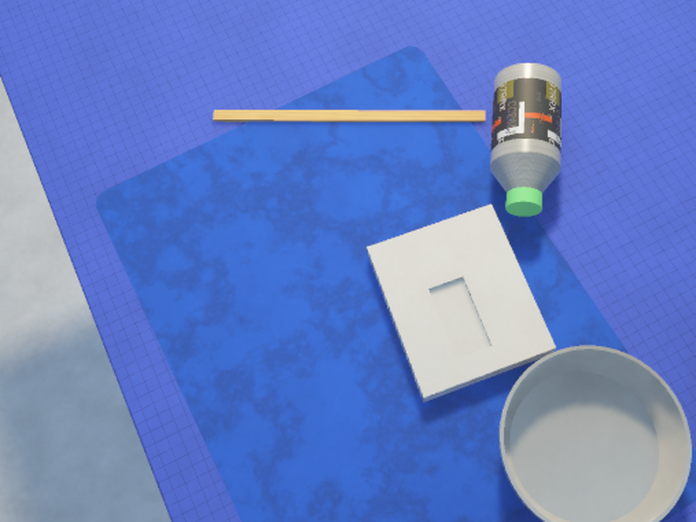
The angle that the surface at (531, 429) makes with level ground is 0°.
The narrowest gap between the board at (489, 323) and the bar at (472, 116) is 0.091 m.
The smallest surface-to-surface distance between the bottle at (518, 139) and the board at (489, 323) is 0.010 m.
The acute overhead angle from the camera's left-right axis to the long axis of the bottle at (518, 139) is 84°.
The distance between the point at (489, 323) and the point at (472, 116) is 0.202 m.
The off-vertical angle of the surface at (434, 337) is 90°.
